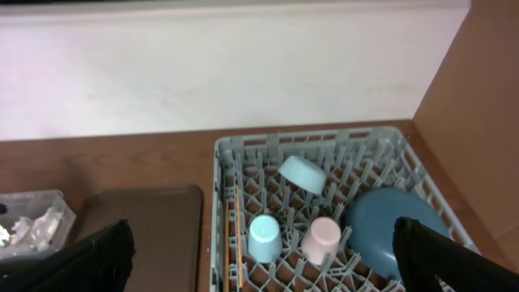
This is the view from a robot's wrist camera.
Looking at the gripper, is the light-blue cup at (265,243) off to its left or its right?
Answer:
Right.
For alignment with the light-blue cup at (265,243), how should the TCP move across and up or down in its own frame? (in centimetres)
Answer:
1.4 centimeters right, then 30.2 centimeters down.
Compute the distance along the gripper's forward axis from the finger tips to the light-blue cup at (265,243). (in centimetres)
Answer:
Approx. 30.0 centimeters.
